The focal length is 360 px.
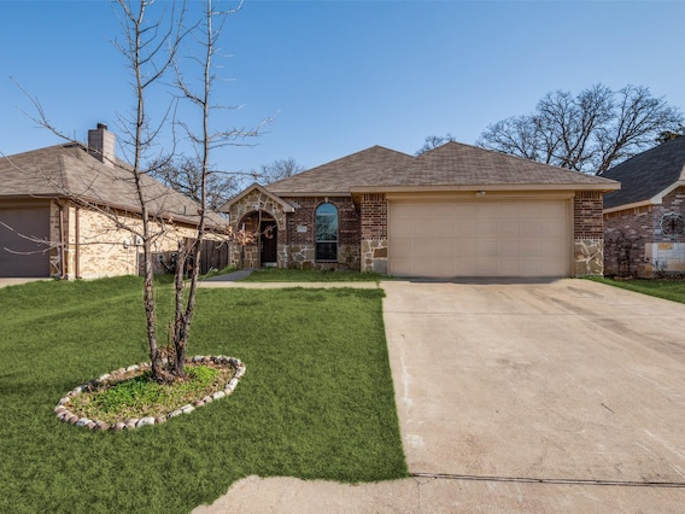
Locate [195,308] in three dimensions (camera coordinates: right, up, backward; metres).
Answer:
(-2.82, -0.98, -6.87)

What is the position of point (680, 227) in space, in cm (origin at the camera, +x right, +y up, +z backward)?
(1285, 112, -1360)

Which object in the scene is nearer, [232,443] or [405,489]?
[405,489]

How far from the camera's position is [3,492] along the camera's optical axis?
238cm

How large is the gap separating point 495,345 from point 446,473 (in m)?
2.90

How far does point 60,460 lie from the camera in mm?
2695

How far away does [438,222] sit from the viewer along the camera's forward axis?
11.1 meters

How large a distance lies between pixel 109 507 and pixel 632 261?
58.9 ft

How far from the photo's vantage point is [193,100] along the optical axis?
13.5 feet

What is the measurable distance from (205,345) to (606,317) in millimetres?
6785

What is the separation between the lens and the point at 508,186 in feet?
34.5

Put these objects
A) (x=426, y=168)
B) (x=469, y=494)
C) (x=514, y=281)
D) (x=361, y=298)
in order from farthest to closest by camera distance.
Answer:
(x=426, y=168), (x=514, y=281), (x=361, y=298), (x=469, y=494)

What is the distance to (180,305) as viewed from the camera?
3.87 meters

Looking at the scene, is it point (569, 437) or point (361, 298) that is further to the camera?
point (361, 298)

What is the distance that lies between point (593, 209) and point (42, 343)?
532 inches

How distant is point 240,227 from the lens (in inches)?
572

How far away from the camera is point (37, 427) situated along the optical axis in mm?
3115

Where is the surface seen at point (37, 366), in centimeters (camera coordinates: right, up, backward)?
(-380, -136, -447)

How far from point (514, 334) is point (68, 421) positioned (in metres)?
5.63

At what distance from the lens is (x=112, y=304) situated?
296 inches

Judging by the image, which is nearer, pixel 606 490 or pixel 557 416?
pixel 606 490

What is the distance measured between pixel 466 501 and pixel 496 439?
0.81 m

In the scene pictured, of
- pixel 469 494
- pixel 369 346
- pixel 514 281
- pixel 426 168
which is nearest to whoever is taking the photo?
pixel 469 494
